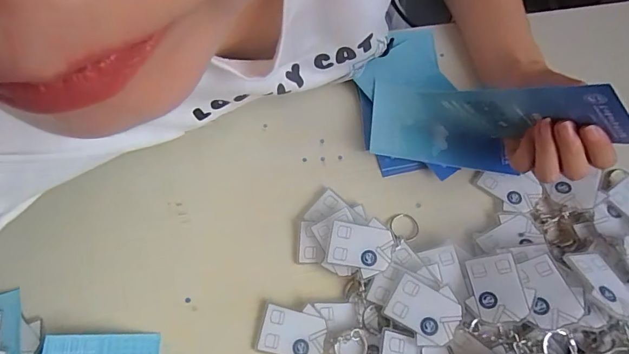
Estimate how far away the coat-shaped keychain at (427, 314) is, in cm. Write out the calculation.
Opposite edges: (393, 292), (455, 328)
Physical size ~ 5.3 cm
Apparent size = sqrt((455 - 393)**2 + (328 - 292)**2) = 72 px
Focal length ~ 410 px
Distance = focal length * physical size / apparent size = 410 * 5.3 / 72 = 30.2 cm
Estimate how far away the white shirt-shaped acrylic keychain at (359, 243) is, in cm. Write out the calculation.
Opposite edges: (329, 241), (391, 251)
Physical size ~ 5.0 cm
Apparent size = sqrt((391 - 329)**2 + (251 - 241)**2) = 63 px
Distance = focal length * physical size / apparent size = 410 * 5.0 / 63 = 32.5 cm
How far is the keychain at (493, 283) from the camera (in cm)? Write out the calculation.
Opposite edges: (490, 255), (507, 321)
Physical size ~ 5.0 cm
Apparent size = sqrt((507 - 490)**2 + (321 - 255)**2) = 68 px
Distance = focal length * physical size / apparent size = 410 * 5.0 / 68 = 30.1 cm
